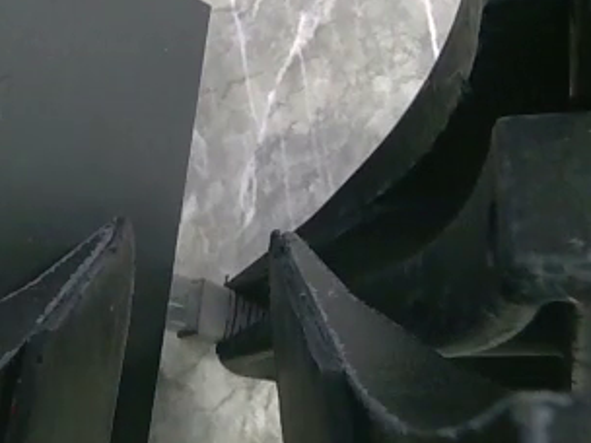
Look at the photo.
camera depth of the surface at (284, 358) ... 12.6 centimetres
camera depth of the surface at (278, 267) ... 13.5 centimetres
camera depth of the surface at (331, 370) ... 8.3 centimetres
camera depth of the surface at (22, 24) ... 14.5 centimetres
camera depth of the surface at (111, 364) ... 13.7 centimetres
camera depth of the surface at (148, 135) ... 16.2 centimetres
